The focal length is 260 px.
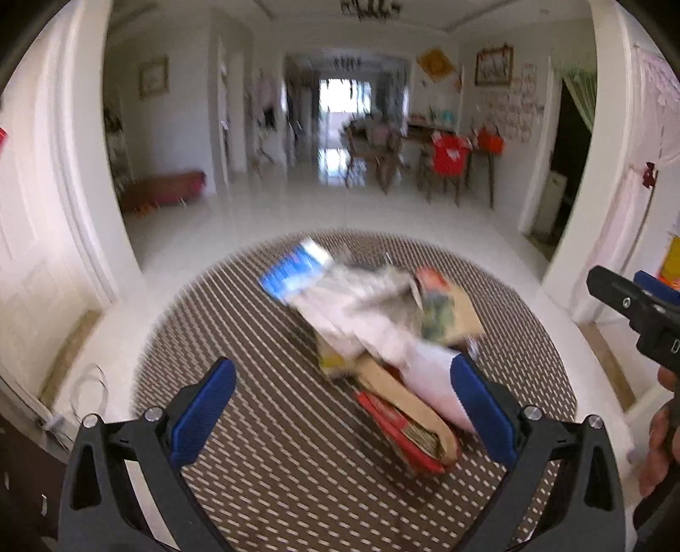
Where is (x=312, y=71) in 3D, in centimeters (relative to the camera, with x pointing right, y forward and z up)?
(-55.8, 400.9, 429.7)

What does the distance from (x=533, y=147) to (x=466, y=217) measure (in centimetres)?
129.5

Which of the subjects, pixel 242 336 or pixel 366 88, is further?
pixel 366 88

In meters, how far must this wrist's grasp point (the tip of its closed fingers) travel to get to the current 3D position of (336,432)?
0.17

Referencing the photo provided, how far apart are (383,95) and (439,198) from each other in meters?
3.05

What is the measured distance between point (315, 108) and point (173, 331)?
5.57 meters

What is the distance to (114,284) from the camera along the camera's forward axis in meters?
1.31

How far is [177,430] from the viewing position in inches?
2.37

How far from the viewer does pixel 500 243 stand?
7.542 feet

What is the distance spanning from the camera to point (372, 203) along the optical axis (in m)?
2.83

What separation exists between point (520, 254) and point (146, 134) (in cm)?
485.0

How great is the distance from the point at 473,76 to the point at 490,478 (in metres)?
5.05

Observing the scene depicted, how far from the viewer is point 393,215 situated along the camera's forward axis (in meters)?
2.60

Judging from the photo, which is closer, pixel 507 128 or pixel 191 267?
pixel 191 267

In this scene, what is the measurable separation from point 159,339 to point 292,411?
22.4 centimetres

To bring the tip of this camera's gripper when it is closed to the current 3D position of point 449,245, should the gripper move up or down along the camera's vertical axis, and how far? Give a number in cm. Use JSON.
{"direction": "up", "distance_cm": 36.3}

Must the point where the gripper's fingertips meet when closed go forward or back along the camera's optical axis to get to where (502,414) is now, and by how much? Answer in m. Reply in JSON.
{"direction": "back", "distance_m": 0.062}

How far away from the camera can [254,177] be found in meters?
3.57

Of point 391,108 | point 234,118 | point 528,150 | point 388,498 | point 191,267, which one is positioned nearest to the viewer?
point 388,498

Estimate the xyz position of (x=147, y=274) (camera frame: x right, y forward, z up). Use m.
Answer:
(-1.491, 1.629, 0.066)

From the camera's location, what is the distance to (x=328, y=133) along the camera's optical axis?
190.44 inches

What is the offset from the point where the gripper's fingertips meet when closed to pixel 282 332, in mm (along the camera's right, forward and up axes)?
(-77, 213, -32)

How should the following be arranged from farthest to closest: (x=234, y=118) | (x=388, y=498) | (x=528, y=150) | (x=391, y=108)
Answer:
(x=391, y=108)
(x=234, y=118)
(x=528, y=150)
(x=388, y=498)

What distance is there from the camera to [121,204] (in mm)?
2579

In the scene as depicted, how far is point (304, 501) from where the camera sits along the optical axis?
0.594 feet

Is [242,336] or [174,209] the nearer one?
[242,336]

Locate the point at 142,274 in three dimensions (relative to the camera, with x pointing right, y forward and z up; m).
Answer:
(-1.544, 1.626, 0.067)
